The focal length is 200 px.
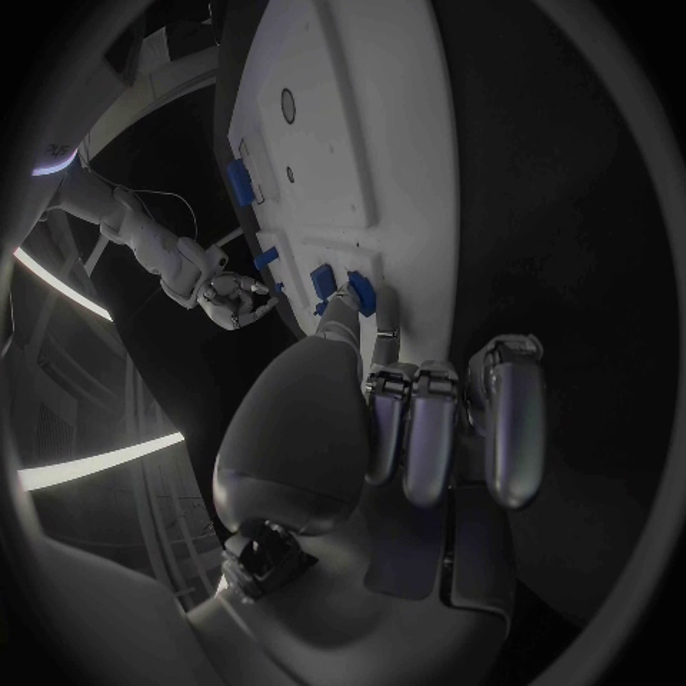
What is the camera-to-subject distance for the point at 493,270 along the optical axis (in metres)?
0.071

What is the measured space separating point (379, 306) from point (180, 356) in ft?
4.915

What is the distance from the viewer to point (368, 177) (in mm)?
93

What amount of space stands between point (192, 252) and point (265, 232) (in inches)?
6.28

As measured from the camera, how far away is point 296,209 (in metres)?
0.166

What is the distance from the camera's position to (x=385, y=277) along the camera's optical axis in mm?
129

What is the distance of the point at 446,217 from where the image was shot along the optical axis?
73 mm

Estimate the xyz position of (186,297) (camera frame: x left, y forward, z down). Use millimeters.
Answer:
(322, 310, -75)

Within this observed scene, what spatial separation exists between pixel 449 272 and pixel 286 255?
22.7cm

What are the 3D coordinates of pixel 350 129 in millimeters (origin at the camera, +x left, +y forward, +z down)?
(-2, 77, -89)

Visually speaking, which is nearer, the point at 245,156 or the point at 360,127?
the point at 360,127

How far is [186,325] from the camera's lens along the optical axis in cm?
105.5

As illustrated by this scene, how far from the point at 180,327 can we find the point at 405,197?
1.505 metres

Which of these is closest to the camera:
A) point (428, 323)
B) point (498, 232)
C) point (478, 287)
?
point (498, 232)

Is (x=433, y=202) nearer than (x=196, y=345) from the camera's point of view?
Yes

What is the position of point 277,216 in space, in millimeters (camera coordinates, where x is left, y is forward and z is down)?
(94, 238, -142)

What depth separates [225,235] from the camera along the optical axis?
1098 mm

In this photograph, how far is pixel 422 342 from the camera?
12.8 centimetres

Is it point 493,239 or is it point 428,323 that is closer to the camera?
point 493,239

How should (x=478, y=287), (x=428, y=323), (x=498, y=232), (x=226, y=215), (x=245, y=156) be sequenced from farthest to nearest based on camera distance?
1. (x=226, y=215)
2. (x=245, y=156)
3. (x=428, y=323)
4. (x=478, y=287)
5. (x=498, y=232)

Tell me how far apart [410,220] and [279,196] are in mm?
183

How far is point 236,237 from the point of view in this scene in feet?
3.712

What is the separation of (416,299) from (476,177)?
0.216ft
